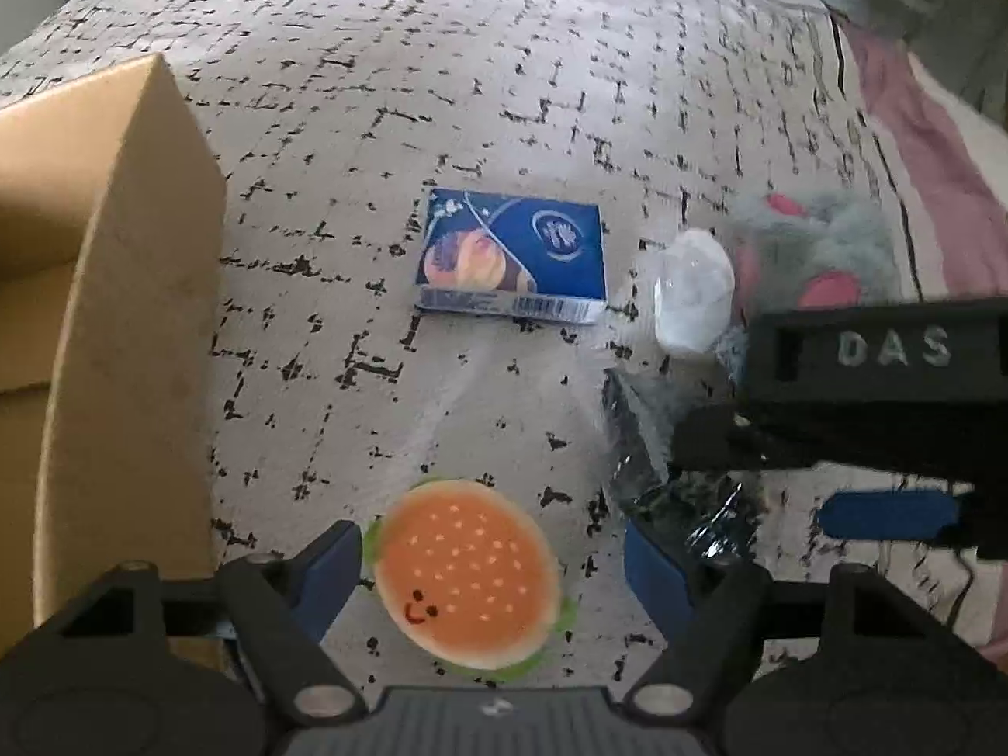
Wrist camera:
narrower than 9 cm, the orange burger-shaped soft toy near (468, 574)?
Yes
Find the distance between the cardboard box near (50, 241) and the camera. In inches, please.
7.6
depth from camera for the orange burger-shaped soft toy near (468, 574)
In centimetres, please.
14.2
